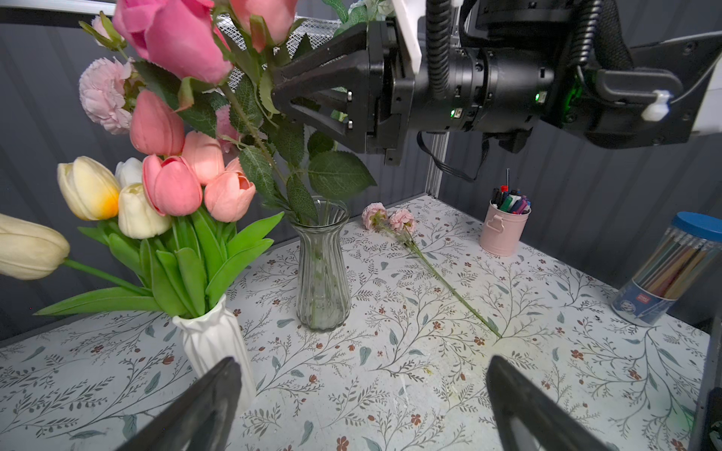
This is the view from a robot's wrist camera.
To measure how far the white vase is from the gripper, holding the tape's zero end at the gripper, which way would the tape run as seen from the camera, right or left? -> left
Would at least one of these be false in the camera view: 'the white vase is left of the gripper', 'the gripper is right of the white vase'? -> no
